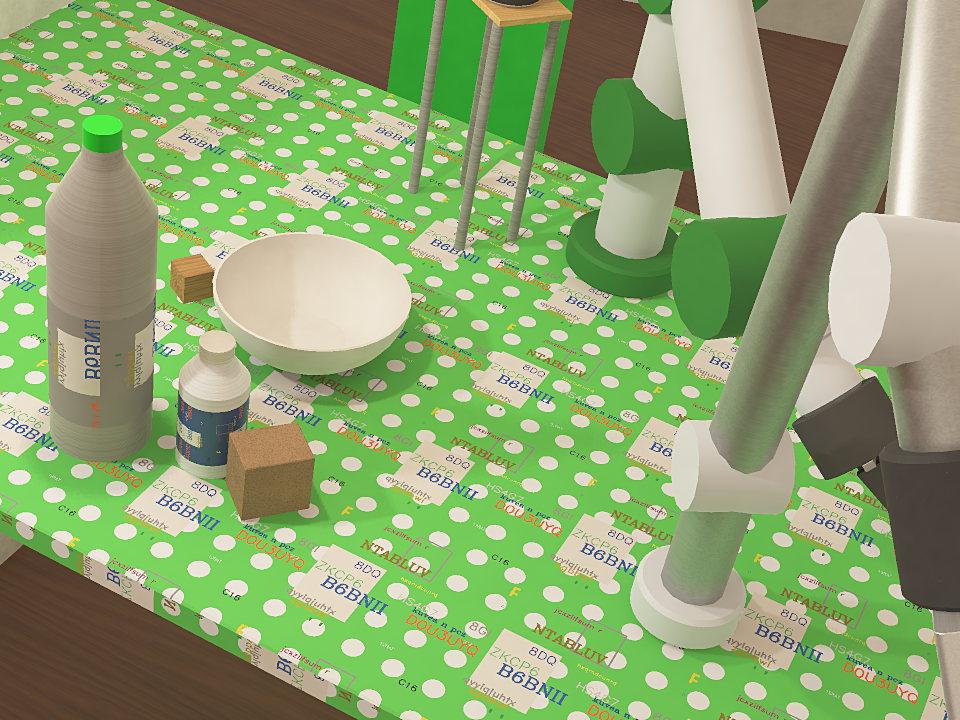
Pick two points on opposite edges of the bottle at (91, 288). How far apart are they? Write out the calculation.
Physical size: about 8.5 cm
Endpoints: (47, 288), (155, 288)
Apparent size = 155 - 47 = 108 px
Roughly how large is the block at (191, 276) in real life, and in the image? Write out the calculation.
Physical size: about 4.4 cm
Endpoints: (187, 256), (197, 300)
Apparent size = sqrt((197 - 187)^2 + (300 - 256)^2) = 45 px
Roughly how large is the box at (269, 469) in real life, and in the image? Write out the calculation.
Physical size: about 7.4 cm
Endpoints: (263, 428), (277, 513)
Apparent size = sqrt((277 - 263)^2 + (513 - 428)^2) = 86 px
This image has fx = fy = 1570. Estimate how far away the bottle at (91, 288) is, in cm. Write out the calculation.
Distance from the camera = focal length * physical size / apparent size = 1570 * 8.5 / 108 = 123.6 cm
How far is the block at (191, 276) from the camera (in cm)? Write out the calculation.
Distance from the camera = focal length * physical size / apparent size = 1570 * 4.4 / 45 = 153.5 cm
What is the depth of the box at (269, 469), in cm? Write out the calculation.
Distance from the camera = focal length * physical size / apparent size = 1570 * 7.4 / 86 = 135.1 cm
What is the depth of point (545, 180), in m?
1.83
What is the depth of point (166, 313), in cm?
153.5
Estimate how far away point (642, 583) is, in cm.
130.0
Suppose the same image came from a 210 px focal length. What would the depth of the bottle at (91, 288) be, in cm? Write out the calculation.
Distance from the camera = focal length * physical size / apparent size = 210 * 8.5 / 108 = 16.5 cm
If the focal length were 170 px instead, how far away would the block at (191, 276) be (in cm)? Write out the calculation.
Distance from the camera = focal length * physical size / apparent size = 170 * 4.4 / 45 = 16.6 cm
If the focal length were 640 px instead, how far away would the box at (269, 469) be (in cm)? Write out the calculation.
Distance from the camera = focal length * physical size / apparent size = 640 * 7.4 / 86 = 55.1 cm
